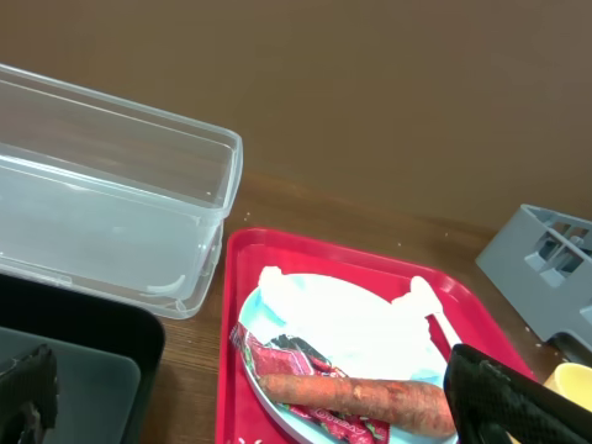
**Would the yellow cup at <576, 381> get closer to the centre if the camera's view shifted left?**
No.

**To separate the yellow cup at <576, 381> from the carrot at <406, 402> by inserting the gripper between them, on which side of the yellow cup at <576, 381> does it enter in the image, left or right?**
Left.

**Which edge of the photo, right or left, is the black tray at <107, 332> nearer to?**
Left.

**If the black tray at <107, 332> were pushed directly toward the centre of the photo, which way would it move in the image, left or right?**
Right.

